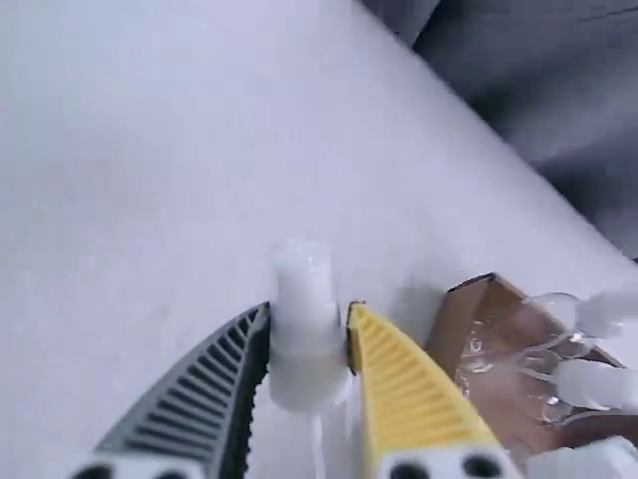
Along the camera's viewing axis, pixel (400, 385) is 97mm out.
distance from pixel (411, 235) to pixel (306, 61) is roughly 164mm
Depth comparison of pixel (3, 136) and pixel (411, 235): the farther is pixel (411, 235).
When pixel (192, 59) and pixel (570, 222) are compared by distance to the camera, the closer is pixel (192, 59).
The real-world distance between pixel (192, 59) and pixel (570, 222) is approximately 358mm.
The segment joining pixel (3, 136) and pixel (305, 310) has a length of 246mm.
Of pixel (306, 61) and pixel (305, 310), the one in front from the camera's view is pixel (305, 310).
